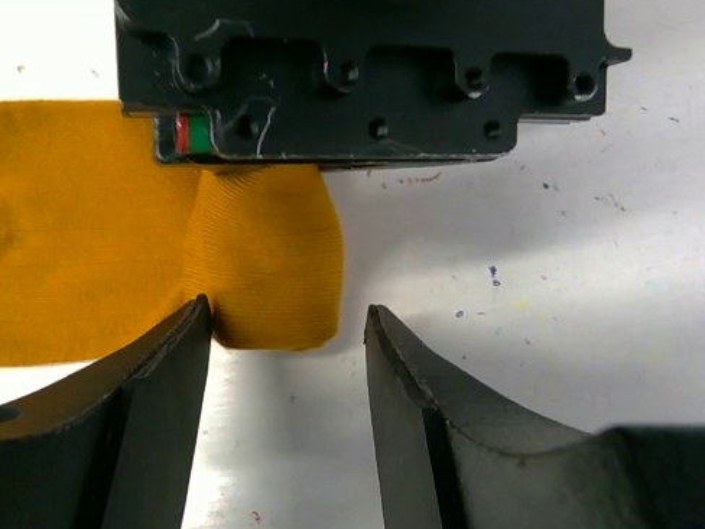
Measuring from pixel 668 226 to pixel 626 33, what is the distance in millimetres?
64

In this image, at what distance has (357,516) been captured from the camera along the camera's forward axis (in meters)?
0.171

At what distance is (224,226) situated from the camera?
15.0 cm

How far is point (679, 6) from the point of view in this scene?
0.190 m

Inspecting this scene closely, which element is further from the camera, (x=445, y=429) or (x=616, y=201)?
(x=616, y=201)

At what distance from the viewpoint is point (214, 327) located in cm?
15.8

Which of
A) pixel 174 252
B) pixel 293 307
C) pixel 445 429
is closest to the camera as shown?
pixel 445 429

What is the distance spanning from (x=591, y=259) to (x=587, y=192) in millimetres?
21

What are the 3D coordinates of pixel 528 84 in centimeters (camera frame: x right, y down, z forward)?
(2.8, -2.9, 9.3)

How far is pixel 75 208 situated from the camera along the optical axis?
0.564 feet

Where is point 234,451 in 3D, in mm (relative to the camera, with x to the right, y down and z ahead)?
(-36, 57, 172)

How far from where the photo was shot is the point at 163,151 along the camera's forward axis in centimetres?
8.9

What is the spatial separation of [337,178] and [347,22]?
0.104 m

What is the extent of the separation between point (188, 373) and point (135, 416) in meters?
0.036

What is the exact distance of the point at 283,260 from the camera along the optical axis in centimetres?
15.0

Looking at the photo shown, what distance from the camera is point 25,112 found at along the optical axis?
17.0cm

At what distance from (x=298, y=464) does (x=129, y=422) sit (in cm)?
9.8

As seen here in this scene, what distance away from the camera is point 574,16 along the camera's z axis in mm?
89

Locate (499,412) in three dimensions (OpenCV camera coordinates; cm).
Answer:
(2.0, 2.0, 8.0)

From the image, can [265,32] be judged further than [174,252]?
No

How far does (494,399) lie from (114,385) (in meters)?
0.058

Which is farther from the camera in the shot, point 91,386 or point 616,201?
point 616,201

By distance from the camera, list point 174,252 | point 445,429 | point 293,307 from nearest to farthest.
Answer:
point 445,429 → point 293,307 → point 174,252
